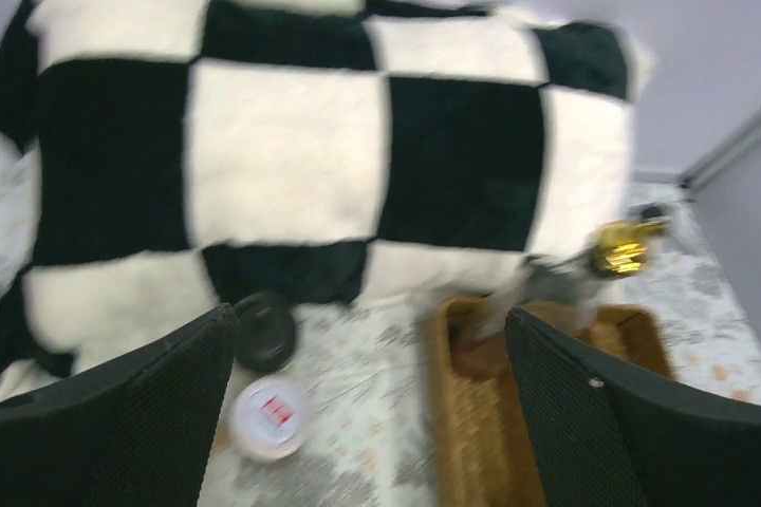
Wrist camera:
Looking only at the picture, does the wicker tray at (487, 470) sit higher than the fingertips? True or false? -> False.
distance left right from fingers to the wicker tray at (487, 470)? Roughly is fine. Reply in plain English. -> My estimate is 4 inches to the right.
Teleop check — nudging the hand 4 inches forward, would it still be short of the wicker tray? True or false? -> false
